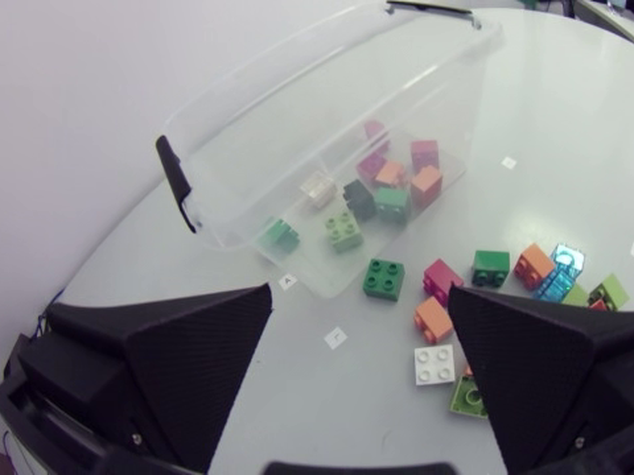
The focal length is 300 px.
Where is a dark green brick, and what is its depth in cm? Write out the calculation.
Pixel: (382, 276)
Edge pixels: (364, 275), (402, 284)
Size in the image = √((402 − 364)² + (284 − 275)²) = 39 px
Real size ≈ 3.5 cm
Depth = focal length × real size / size in the image = 300 × 3.5 / 39 = 26.9 cm
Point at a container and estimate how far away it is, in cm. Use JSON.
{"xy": [252, 98], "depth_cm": 27.5}
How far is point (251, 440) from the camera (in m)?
0.214
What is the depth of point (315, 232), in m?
0.205
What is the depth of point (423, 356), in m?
0.219
